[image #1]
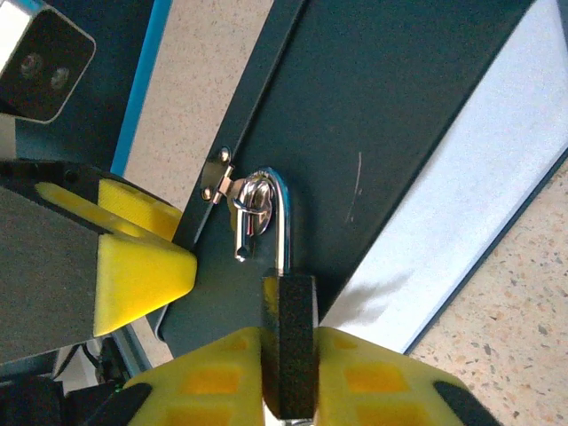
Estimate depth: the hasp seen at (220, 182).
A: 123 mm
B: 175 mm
A
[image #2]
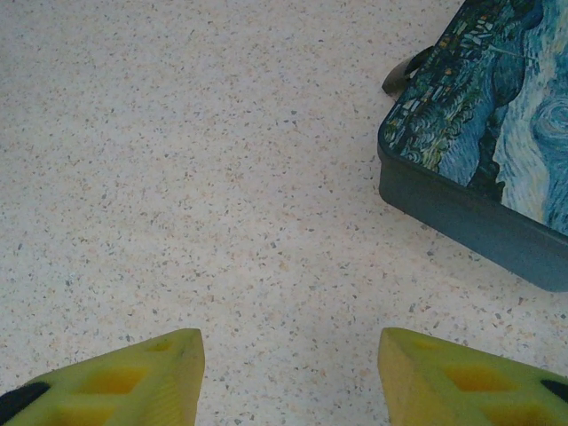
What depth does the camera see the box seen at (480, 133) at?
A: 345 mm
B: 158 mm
B
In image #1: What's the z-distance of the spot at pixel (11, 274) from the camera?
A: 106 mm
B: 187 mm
A
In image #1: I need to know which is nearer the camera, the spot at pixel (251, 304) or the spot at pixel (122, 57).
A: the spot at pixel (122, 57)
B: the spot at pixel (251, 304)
B
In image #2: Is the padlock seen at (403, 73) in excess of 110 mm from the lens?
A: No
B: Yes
B
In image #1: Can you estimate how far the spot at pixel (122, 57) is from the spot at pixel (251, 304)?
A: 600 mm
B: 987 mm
A
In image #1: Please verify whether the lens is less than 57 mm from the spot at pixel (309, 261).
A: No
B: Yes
A
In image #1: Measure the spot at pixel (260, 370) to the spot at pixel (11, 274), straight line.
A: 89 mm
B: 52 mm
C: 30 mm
A
